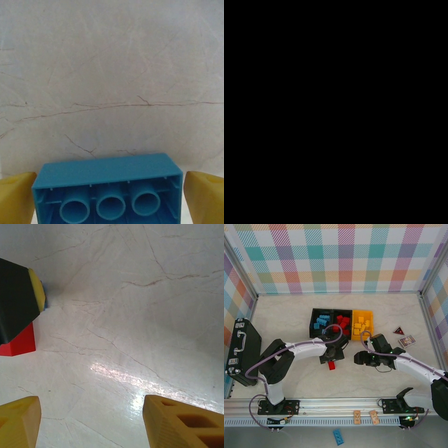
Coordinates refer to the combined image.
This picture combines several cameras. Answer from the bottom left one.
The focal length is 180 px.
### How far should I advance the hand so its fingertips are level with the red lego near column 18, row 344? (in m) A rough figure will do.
0.11 m.

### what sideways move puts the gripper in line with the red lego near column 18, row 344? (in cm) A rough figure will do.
Left: 8 cm.

